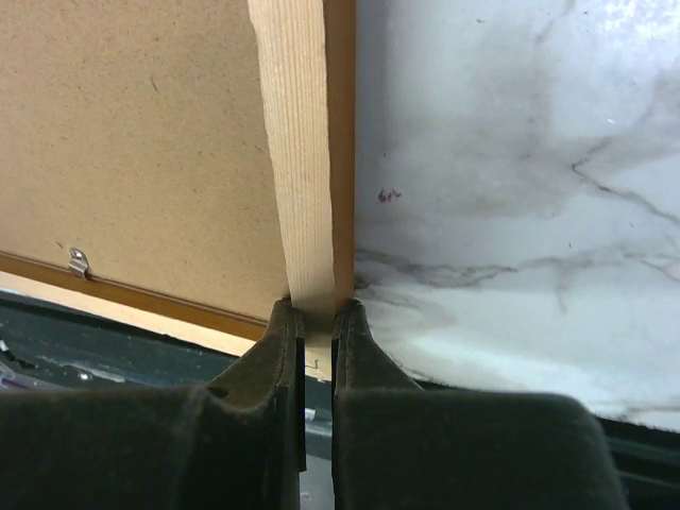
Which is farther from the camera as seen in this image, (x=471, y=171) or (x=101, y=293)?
(x=101, y=293)

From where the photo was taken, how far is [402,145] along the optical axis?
114 mm

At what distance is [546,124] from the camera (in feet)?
0.32

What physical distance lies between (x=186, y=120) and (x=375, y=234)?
6.7 centimetres

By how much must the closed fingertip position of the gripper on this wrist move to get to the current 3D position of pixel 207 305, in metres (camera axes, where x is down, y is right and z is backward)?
(0.000, -0.048, -0.018)

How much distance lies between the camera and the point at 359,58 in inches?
3.94

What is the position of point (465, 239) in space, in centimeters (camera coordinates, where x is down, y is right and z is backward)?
(-0.6, 3.8, -13.0)

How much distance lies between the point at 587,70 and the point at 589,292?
71 millimetres

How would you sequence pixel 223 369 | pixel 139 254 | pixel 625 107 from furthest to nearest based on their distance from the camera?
pixel 223 369 → pixel 139 254 → pixel 625 107

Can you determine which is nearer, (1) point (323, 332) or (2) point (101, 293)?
(1) point (323, 332)

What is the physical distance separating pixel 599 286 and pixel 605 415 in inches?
3.21

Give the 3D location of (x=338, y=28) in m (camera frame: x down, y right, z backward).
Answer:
(-0.048, -0.001, -0.086)

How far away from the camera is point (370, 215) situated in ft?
0.44

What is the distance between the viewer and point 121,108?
0.12 meters

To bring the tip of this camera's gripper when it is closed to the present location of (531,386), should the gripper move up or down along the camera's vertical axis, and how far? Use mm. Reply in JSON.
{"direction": "down", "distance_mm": 35}

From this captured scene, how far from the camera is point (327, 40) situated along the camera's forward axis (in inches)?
3.23

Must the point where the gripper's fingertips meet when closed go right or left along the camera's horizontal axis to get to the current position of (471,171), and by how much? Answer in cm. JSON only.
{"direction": "right", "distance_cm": 4.1}

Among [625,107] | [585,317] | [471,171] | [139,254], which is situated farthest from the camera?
[139,254]

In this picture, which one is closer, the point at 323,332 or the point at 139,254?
the point at 323,332

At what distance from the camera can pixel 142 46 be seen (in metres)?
0.11

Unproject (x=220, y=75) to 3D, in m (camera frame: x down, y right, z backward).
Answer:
(-0.046, -0.031, -0.105)

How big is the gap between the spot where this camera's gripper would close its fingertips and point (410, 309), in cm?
3.5

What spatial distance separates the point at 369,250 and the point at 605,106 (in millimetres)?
80

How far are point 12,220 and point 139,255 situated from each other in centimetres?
6.3

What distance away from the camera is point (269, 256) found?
13.9cm

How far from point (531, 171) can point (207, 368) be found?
0.23 meters

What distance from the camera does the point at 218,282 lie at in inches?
6.14
